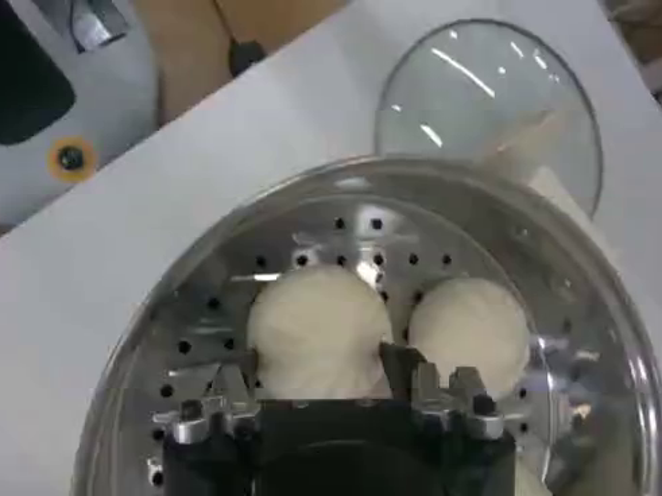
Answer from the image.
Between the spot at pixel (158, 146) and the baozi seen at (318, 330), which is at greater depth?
The spot at pixel (158, 146)
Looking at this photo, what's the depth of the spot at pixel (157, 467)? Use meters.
0.23 meters
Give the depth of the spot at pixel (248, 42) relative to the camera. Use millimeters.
1176 millimeters
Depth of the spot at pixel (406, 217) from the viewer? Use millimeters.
286 millimeters
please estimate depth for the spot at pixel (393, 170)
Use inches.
8 inches
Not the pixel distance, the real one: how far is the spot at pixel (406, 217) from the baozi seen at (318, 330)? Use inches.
4 inches
